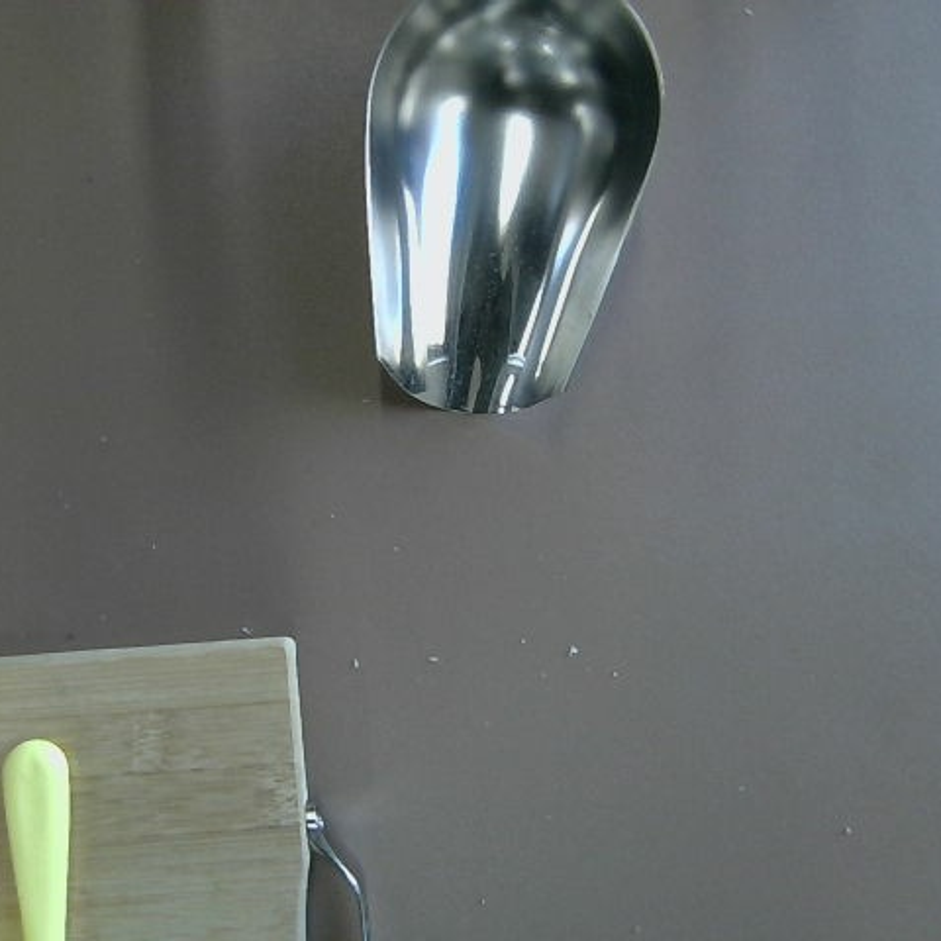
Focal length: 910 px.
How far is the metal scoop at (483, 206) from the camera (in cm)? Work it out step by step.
Real span: about 8.9 cm
Opposite edges: (369, 206), (634, 206)
Span in the image = 634 - 369 = 265 px
Distance = focal length * real span / span in the image = 910 * 8.9 / 265 = 30.6 cm
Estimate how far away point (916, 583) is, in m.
0.33
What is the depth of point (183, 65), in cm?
33.8
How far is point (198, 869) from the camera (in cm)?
32.1
